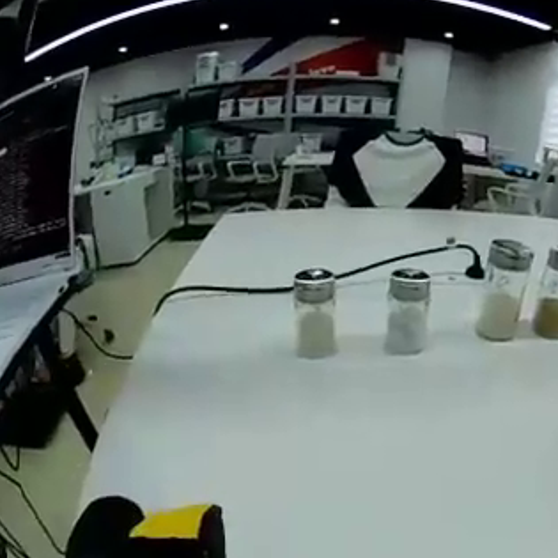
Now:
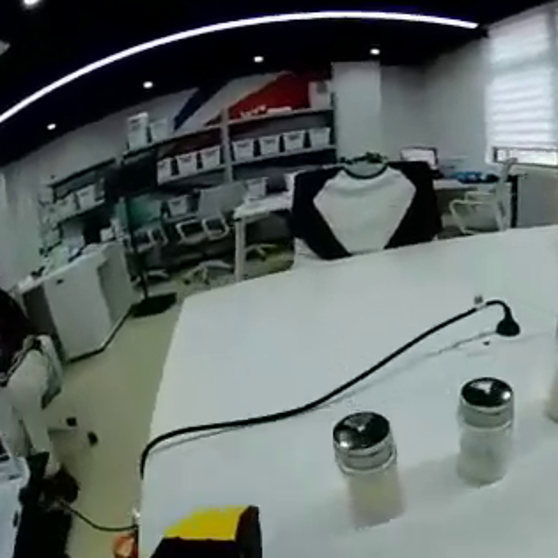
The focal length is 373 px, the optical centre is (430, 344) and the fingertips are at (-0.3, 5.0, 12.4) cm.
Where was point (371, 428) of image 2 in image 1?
[321, 275]
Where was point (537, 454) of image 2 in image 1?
[456, 350]
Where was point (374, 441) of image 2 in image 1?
[320, 279]
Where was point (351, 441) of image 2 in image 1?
[305, 279]
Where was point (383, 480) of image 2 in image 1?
[323, 321]
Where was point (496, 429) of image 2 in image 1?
[414, 305]
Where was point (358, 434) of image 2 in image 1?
[312, 278]
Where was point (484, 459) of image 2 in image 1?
[402, 331]
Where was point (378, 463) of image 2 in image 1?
[321, 299]
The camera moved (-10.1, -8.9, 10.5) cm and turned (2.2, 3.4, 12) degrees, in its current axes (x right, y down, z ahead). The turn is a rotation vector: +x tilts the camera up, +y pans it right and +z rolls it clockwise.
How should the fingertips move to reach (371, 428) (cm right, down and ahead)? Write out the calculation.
Match in image 1: (321, 275)
Lens distortion: small
With the camera's turn undone = (321, 275) rotated by (-2.2, -3.4, -12) degrees = (287, 315)
Disparity in y = 315 - 428 = -113 px
Pixels from centre = 315 - 344 = -29 px
Depth = (focal length * move down - pixels from centre * move ahead) / disparity = (373 * (-8.9) - (-29) * 10.5) / (-113) = (-3319.7 - (-304.5)) / (-113) = -3015.2 / (-113) = 26.7 cm
Right of the camera = (x - centre x) * depth / focal length = (371 - 430) * 26.7 / 373 = -4.2 cm
Down from the camera = (y - centre y) * depth / focal length = (428 - 344) * 26.7 / 373 = 6.0 cm
From the fingertips = (right, down, depth) - fingertips = (-4.2, 6.0, 26.7) - (-0.3, 5.0, 12.4) = (-3.9, 1.0, 14.3) cm
Would closing now pinch that exact spot? no
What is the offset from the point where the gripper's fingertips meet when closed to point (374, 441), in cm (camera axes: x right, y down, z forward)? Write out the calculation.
Match in image 1: (320, 279)
Lens distortion: small
With the camera's turn undone = (320, 279) rotated by (-2.2, -3.4, -12) degrees = (286, 319)
Disparity in y = 319 - 441 = -122 px
Pixels from centre = 319 - 344 = -25 px
Depth = (focal length * move down - pixels from centre * move ahead) / disparity = (373 * (-8.9) - (-25) * 10.5) / (-122) = (-3319.7 - (-262.5)) / (-122) = -3057.2 / (-122) = 25.1 cm
Right of the camera: about -3.9 cm
Down from the camera: about 6.7 cm
From the fingertips = (right, down, depth) - fingertips = (-3.9, 6.7, 25.1) - (-0.3, 5.0, 12.4) = (-3.6, 1.7, 12.7) cm
Would closing now pinch that exact spot? no
